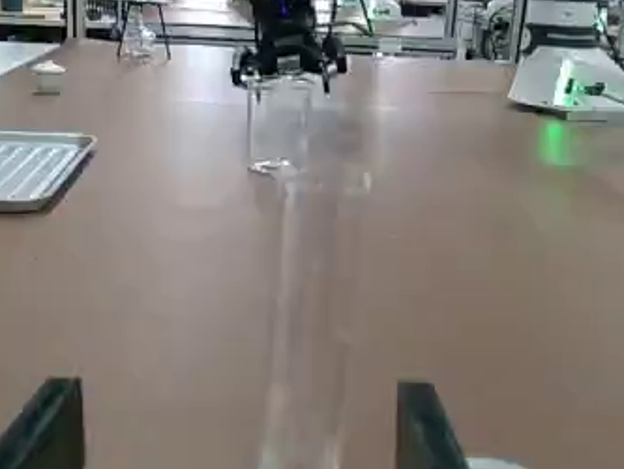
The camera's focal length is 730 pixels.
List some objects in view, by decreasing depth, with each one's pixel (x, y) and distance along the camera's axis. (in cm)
1. small white container: [49, 75], 117.9 cm
2. clear glass test tube: [280, 107], 83.0 cm

